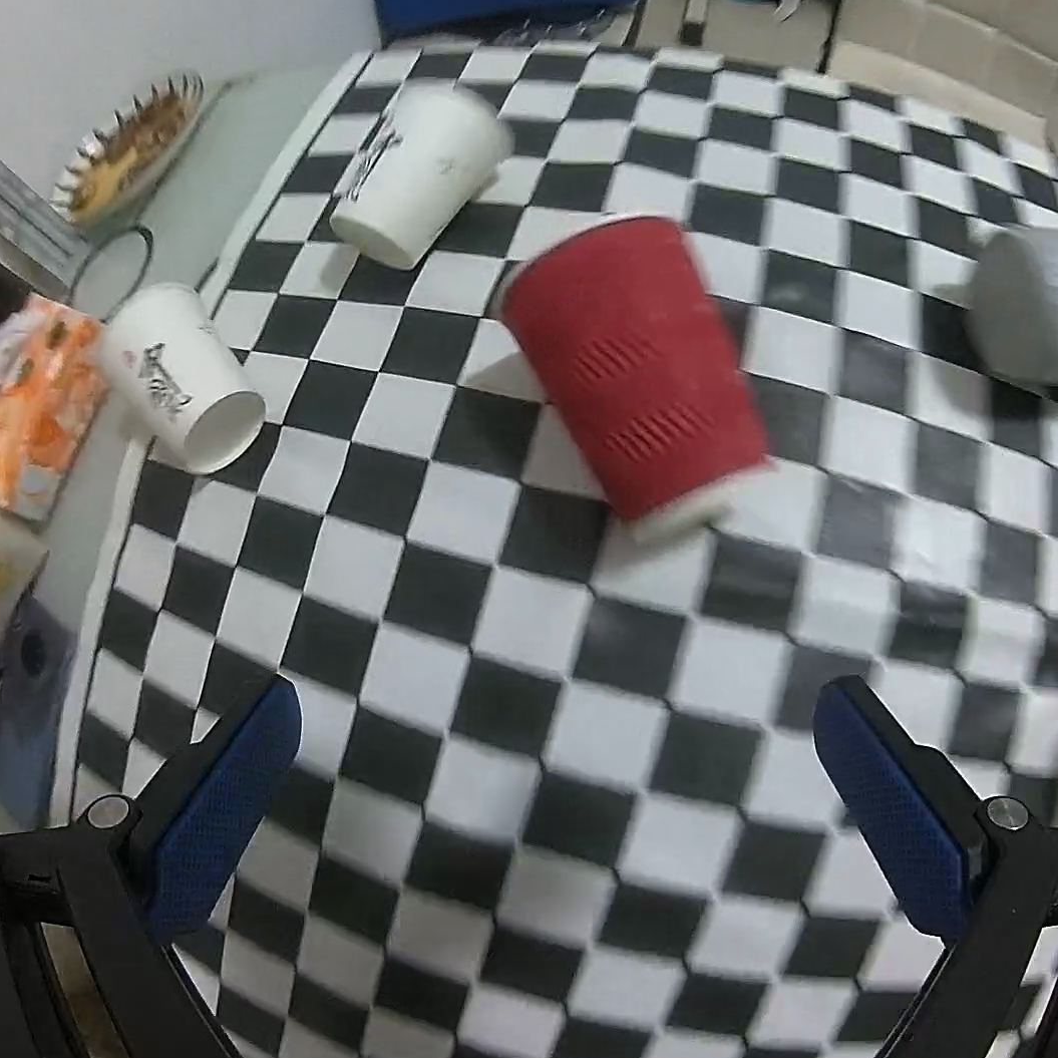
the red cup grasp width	7.2 centimetres
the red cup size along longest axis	11.2 centimetres
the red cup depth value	21.1 centimetres
